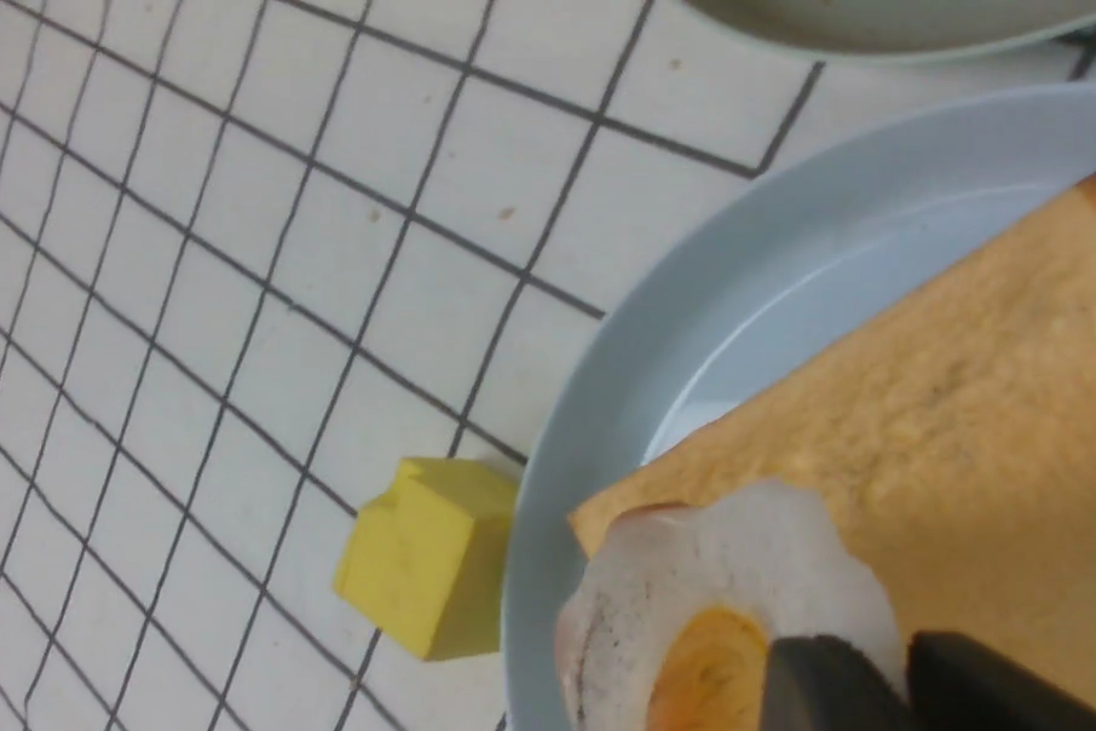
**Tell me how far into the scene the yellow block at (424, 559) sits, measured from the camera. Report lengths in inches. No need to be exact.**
around 10 inches

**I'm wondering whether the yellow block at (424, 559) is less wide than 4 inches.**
yes

